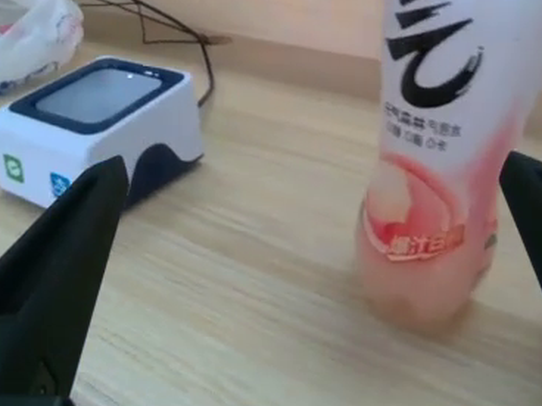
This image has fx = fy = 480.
please estimate depth for the spot at pixel (30,212)
Round it.

0.32 metres

I'm trying to tell which is farther from the camera, the spot at pixel (208,265) or the spot at pixel (159,353).

the spot at pixel (208,265)

Between the spot at pixel (371,286) and the spot at pixel (180,268), which is nearer the lens?

the spot at pixel (371,286)

Give me the depth of the spot at pixel (211,13). Round it.

0.68 metres

depth of the spot at pixel (485,180)
Round it.

0.19 metres

dist the spot at pixel (159,353) to the spot at pixel (371,286)? Round it.

0.11 metres

